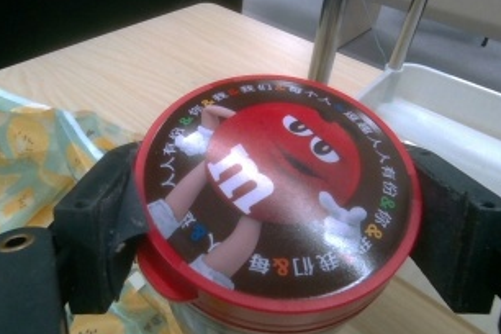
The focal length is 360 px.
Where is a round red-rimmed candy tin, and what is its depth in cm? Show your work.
Pixel: (279, 187)
Edge pixels: (146, 204), (419, 204)
Size in the image = 419 − 146 = 273 px
Real size ≈ 6.0 cm
Distance from the camera = focal length × real size ÷ size in the image = 360 × 6.0 ÷ 273 = 7.9 cm
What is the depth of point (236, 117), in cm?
9.2
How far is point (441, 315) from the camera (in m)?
0.24
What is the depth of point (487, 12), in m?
1.37
